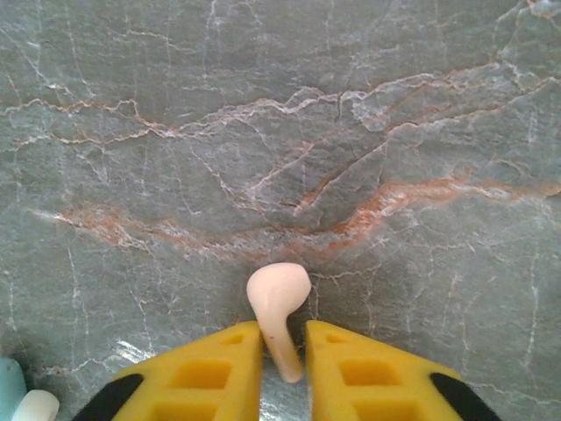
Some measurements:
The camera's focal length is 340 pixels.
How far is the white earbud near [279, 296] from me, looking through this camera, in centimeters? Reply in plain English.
The white earbud near [279, 296] is at a depth of 8.8 cm.
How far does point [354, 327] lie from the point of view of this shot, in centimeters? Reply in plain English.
The distance between the lens and point [354, 327] is 9.4 cm.
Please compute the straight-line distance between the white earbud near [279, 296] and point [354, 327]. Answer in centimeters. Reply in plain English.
The real-world distance between the white earbud near [279, 296] and point [354, 327] is approximately 2.4 cm.
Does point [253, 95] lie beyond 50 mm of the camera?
yes
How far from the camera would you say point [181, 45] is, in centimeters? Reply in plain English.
From the viewpoint of this photo, point [181, 45] is 9.4 cm away.
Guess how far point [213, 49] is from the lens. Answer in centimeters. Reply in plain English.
Point [213, 49] sits 9.3 cm from the camera.
